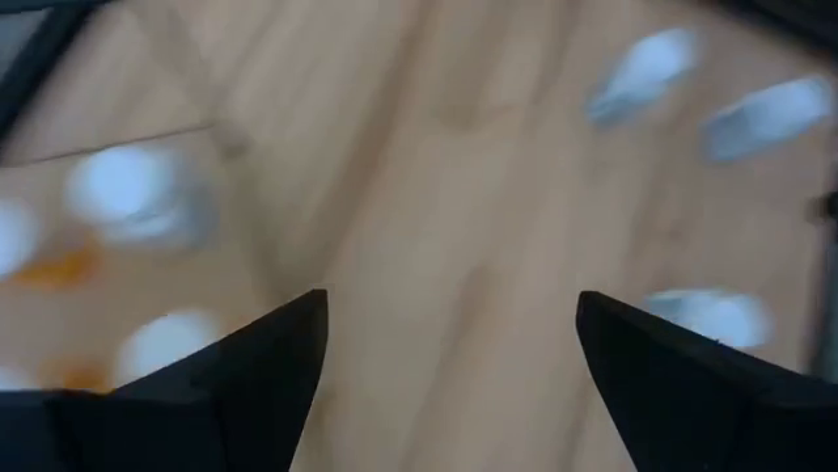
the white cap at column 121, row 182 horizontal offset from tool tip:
left: 16.5 cm
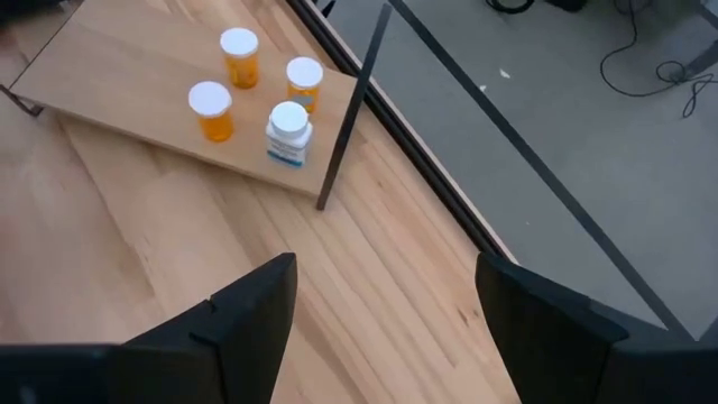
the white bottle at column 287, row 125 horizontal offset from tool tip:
left: 8.5 cm
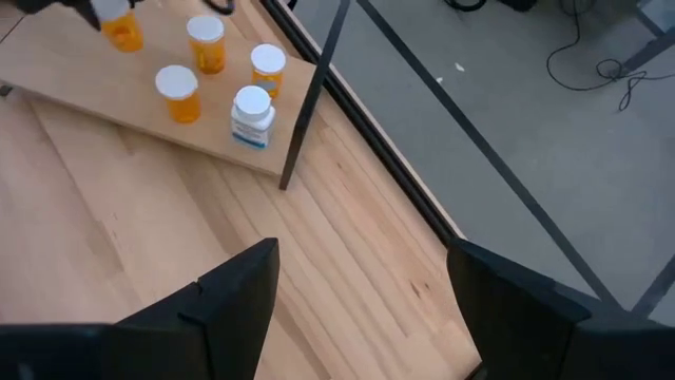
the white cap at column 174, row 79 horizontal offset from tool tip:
left: 19.9 cm
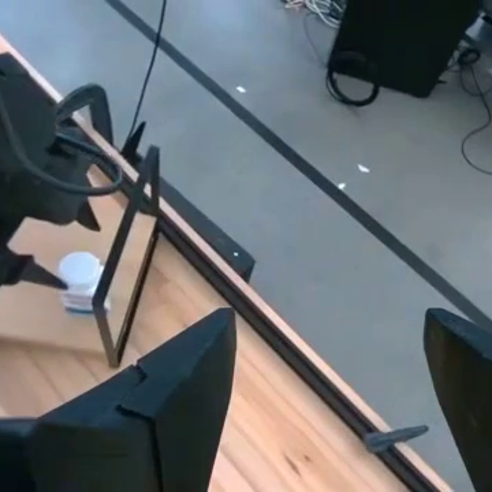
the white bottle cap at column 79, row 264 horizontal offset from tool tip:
left: 23.2 cm
